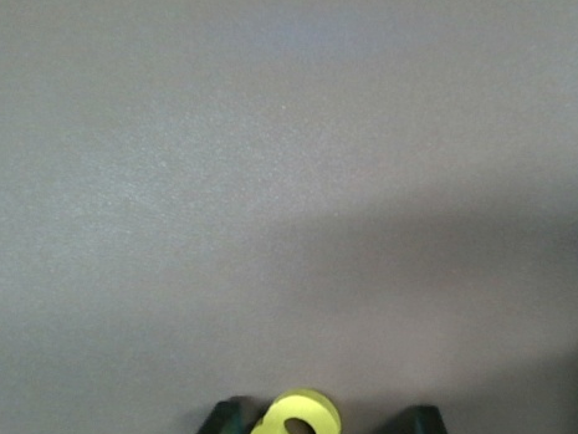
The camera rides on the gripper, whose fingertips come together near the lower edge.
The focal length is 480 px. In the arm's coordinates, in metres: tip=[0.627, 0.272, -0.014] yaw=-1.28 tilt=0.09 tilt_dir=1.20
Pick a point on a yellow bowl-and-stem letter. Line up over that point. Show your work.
Yellow bowl-and-stem letter: at (296, 432)
Going straight down, the gripper lands at: (329, 428)
Gap right in the image: about -0.010 m
Gap up in the image: about 0.003 m
Image right, in the arm's axes = (cos(yaw), sin(yaw)) = (cos(-1.28), sin(-1.28)) = (0.287, -0.958)
Image up, in the arm's axes = (-sin(yaw), cos(yaw)) = (0.958, 0.287)
Move = gap right * image right + gap up * image up = -0.010 * (0.287, -0.958) + 0.003 * (0.958, 0.287) = (0.000, 0.010) m
New position = tip + move = (0.627, 0.272) + (0.000, 0.010) = (0.627, 0.282) m
Length of the move = sqrt(0.000^2 + 0.010^2) = 0.010 m
Lined up before the move (within 0.02 m)? 0.010 < 0.02, so yes
